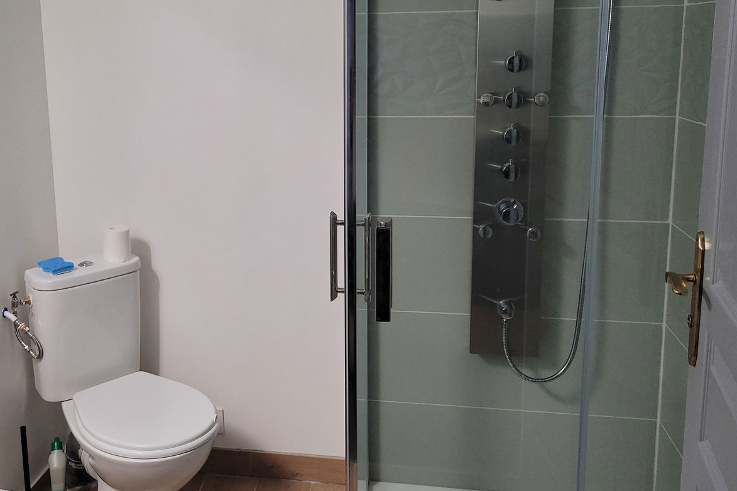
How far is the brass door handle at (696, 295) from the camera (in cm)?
116.7
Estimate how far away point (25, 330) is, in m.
2.109
